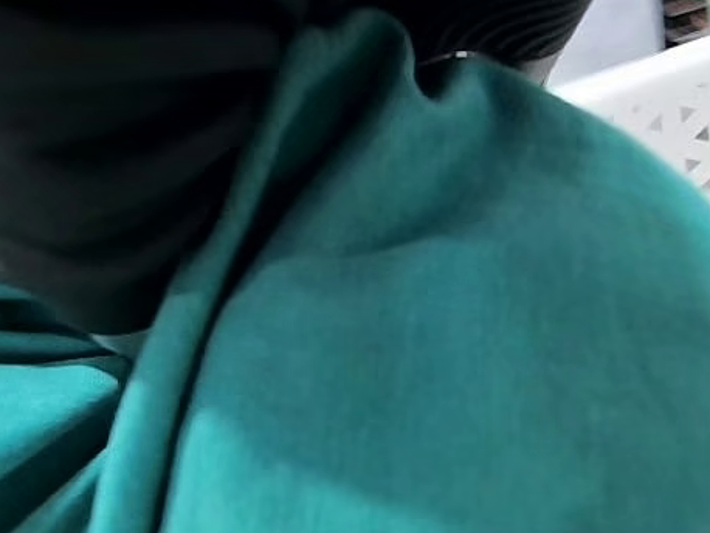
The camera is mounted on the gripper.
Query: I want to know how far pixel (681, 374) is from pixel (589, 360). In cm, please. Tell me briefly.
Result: Around 1.1 cm, point to point.
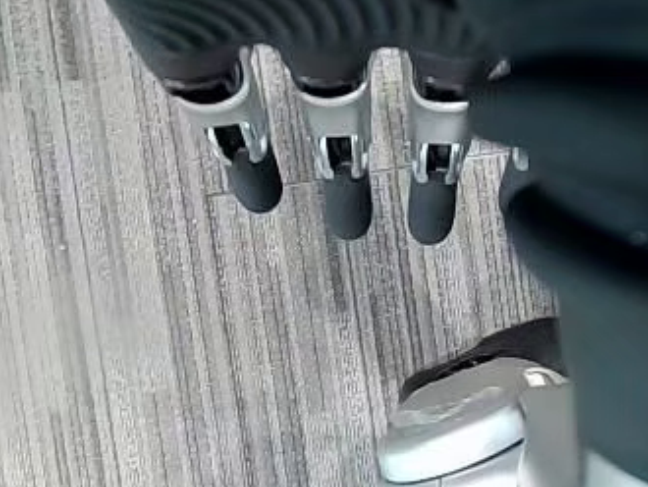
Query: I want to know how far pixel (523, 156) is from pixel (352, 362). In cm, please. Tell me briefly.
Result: Around 51.1 cm, point to point.
